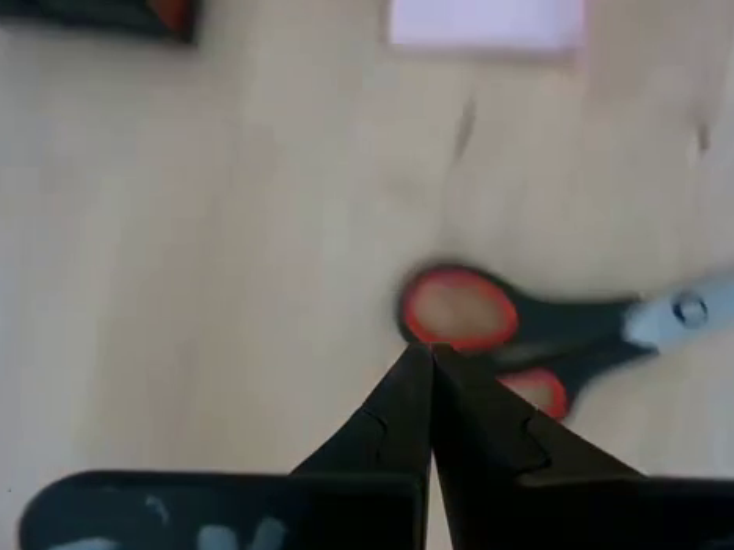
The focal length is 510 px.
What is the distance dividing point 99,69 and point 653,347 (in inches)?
10.40

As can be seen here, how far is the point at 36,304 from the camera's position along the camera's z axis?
0.775ft

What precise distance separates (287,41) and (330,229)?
84 millimetres

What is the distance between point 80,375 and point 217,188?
0.11 m

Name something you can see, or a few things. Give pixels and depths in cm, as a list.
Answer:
- scissors [598, 311]: 19.2 cm

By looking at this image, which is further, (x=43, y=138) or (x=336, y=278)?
(x=43, y=138)

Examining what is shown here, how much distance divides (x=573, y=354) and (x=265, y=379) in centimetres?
12.5

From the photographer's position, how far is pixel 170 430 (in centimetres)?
22.4

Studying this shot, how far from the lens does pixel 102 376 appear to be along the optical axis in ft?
0.76

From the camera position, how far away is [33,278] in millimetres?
237

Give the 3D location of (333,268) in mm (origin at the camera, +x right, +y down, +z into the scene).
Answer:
(-14, -3, 214)

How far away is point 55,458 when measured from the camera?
0.764 ft

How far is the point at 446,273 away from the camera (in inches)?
8.02

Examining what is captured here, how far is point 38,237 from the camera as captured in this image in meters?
0.24

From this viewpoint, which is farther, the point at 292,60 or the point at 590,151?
the point at 292,60

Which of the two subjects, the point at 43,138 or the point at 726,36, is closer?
the point at 726,36

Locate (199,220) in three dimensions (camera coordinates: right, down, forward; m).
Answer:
(-0.074, -0.024, 0.224)

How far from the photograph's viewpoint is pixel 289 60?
21.9 centimetres
